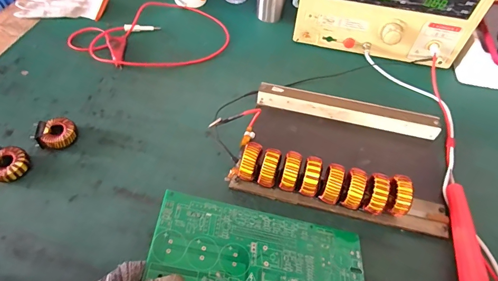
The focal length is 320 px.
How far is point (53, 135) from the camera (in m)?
0.48
